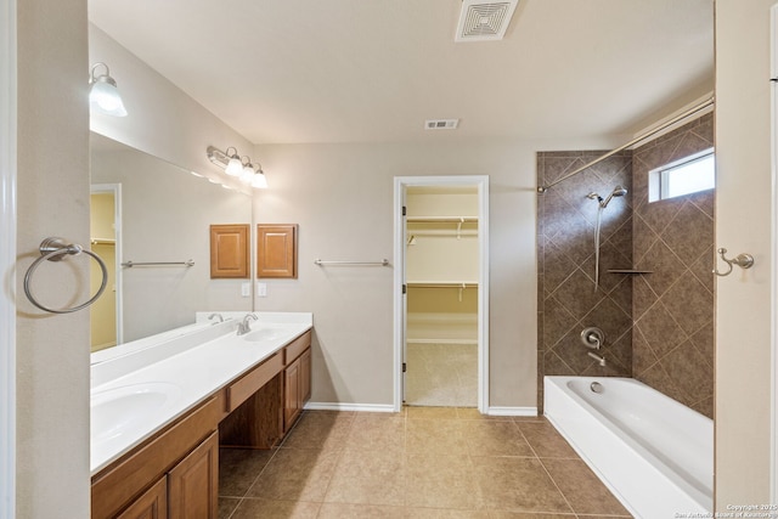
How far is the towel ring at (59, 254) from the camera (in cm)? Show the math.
Edges: (23, 278), (108, 278)
Actual span ≈ 19.8 cm
Span in the image = 108 − 23 = 85 px
Focal length ≈ 290 px
Depth = focal length × actual span / span in the image = 290 × 19.8 / 85 = 67.6 cm
